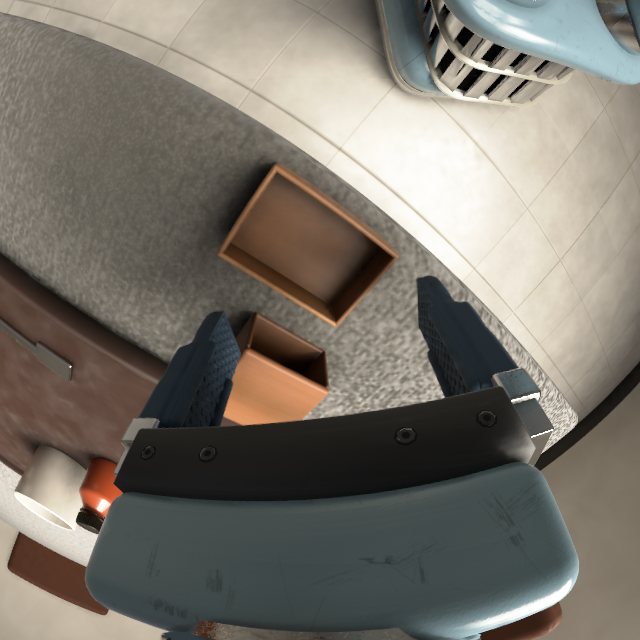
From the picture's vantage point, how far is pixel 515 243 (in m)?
0.928

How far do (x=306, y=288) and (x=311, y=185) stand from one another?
0.213 feet

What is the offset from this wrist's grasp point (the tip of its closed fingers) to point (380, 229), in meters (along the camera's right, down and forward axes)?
(0.035, -0.054, 0.026)

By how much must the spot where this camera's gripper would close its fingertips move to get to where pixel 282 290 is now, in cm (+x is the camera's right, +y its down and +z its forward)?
(-2.2, -1.5, 1.4)

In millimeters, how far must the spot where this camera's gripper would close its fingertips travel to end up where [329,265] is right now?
44

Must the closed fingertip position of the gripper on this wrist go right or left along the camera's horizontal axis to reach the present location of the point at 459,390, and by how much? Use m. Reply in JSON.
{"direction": "right", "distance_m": 0.047}

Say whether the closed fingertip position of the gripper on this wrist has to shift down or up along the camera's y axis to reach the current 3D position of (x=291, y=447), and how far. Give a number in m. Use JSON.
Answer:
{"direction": "down", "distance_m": 0.028}

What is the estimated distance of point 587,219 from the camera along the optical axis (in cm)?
86.7

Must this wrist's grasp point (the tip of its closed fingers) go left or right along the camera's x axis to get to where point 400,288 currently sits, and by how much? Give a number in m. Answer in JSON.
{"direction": "right", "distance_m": 0.052}

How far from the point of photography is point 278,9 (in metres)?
0.531

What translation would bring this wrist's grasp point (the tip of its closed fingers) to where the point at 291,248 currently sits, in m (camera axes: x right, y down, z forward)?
(-0.018, -0.040, 0.023)

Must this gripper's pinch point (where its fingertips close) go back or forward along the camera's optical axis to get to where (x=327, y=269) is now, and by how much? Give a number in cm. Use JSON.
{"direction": "forward", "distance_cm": 3.1}

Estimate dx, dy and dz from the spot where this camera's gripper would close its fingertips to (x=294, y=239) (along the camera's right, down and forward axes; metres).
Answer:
(-0.016, -0.045, 0.020)

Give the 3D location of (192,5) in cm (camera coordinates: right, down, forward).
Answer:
(-35.5, -87.6, 49.1)

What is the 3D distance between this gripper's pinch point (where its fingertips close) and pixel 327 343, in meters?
0.071

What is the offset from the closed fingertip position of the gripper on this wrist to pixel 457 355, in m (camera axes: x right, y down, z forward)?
(0.042, 0.012, -0.063)

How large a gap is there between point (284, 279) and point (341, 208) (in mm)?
53

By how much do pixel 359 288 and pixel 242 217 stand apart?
0.248ft

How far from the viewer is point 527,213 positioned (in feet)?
2.847

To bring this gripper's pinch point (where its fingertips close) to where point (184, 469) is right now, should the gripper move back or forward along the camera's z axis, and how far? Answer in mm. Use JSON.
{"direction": "back", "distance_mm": 94}
